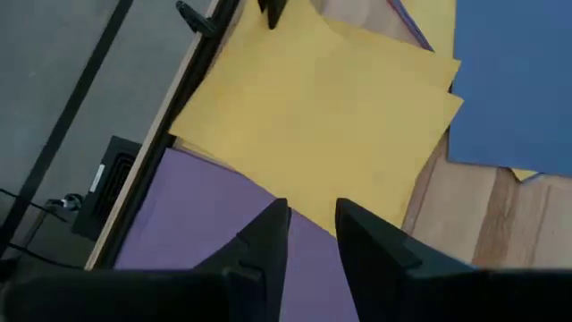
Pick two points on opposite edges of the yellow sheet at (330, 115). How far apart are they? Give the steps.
Actual size ~ 31.2 cm
Edge pixels: (217, 60), (423, 162)
Size in pixels = sqrt((423 - 217)**2 + (162 - 60)**2) = 230 px
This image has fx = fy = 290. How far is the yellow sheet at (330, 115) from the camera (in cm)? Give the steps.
Depth = focal length * actual size / size in pixels = 290 * 31.2 / 230 = 39.3 cm
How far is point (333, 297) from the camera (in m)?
0.336
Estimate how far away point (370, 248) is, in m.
0.073
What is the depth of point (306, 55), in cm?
40.1
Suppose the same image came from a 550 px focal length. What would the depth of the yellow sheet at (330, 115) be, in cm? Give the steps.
Depth = focal length * actual size / size in pixels = 550 * 31.2 / 230 = 74.6 cm
